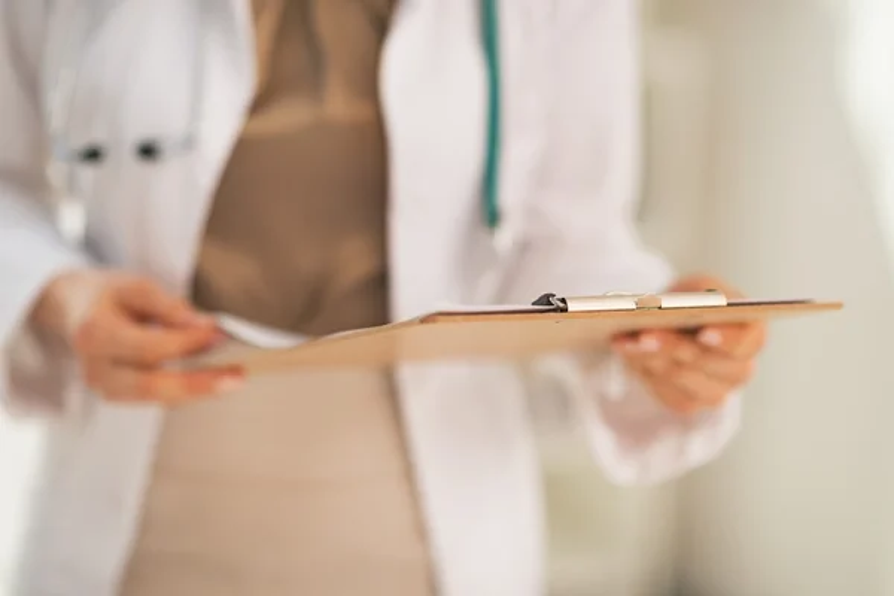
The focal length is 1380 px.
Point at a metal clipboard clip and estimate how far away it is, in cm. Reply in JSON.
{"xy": [632, 301], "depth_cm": 71.1}
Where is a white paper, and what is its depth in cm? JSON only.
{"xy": [258, 334], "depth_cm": 87.3}
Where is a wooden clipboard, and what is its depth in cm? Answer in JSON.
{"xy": [522, 328], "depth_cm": 75.0}
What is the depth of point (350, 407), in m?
0.970
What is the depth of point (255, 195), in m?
0.959
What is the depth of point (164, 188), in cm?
92.7
